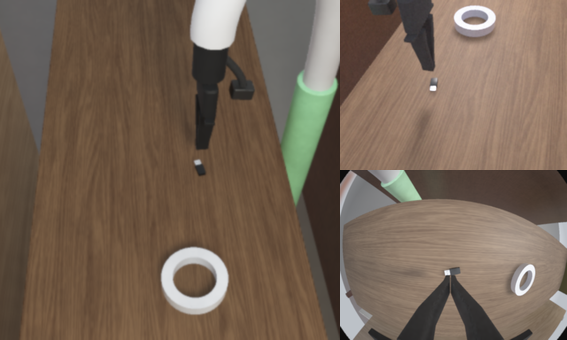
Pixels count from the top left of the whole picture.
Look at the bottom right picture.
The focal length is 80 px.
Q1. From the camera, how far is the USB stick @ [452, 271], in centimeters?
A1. ~19 centimeters

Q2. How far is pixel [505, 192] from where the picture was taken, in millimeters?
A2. ~428 millimeters

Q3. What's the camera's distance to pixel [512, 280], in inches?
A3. ~8 inches

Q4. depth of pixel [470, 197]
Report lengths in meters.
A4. ~0.62 meters

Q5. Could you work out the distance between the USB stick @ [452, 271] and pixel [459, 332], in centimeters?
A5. ~28 centimeters

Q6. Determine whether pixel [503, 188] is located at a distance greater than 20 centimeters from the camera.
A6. yes

